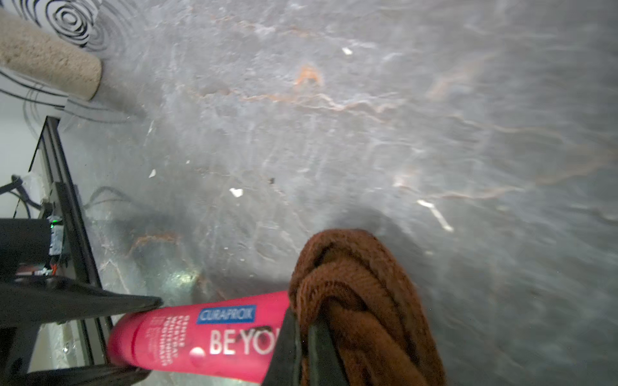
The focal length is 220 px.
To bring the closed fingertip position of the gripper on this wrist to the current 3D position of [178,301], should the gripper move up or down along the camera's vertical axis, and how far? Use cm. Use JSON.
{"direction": "down", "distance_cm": 2.8}

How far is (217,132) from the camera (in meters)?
0.167

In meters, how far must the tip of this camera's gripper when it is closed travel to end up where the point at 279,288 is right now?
0.031

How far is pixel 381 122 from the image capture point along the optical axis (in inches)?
4.14

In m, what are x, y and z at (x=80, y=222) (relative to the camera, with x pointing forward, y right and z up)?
(0.289, -0.298, -0.039)

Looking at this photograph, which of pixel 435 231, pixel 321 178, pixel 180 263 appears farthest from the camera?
pixel 180 263

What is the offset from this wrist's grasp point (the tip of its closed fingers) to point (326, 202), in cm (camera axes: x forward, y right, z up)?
(1.9, 1.2, 4.6)

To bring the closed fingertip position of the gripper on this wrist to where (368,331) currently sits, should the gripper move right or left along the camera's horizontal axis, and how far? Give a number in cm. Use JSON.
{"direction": "right", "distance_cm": 2.2}

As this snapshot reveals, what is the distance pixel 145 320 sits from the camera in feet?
0.404

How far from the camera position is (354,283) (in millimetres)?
80

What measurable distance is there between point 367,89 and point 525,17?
0.061 m

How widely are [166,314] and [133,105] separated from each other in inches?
9.31

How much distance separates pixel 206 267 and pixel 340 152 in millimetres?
120

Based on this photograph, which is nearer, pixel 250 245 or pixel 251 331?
pixel 251 331

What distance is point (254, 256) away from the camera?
13.5 centimetres

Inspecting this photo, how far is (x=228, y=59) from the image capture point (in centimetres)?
17.2

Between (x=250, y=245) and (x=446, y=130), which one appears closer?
(x=446, y=130)

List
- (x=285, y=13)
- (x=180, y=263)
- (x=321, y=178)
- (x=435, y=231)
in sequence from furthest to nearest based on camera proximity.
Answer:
1. (x=180, y=263)
2. (x=285, y=13)
3. (x=321, y=178)
4. (x=435, y=231)

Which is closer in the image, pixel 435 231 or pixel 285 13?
pixel 435 231

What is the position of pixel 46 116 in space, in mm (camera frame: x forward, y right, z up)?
(447, -532, 145)

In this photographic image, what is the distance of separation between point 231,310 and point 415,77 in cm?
13.8

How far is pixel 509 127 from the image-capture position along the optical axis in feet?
0.266

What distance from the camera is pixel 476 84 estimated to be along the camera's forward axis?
0.288ft

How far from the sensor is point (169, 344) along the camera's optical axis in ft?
0.361

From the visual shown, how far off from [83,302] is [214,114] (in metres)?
0.133

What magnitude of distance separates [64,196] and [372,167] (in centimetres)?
44.3

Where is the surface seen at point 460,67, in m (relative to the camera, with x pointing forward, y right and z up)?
(0.091, 0.067, 0.049)
